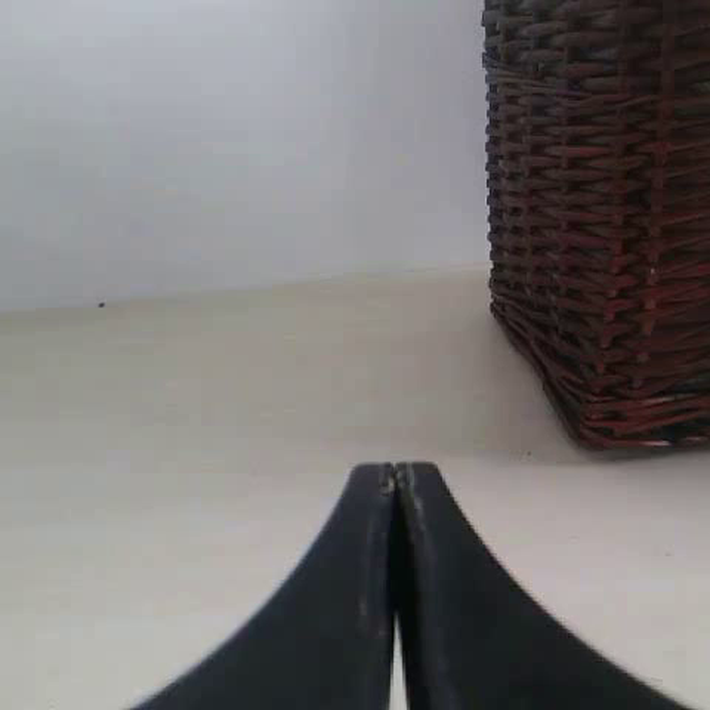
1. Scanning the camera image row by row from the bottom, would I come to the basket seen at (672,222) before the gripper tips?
No
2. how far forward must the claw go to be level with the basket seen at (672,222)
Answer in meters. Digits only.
0.254
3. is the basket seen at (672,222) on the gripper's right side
Yes
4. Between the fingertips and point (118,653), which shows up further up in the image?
The fingertips
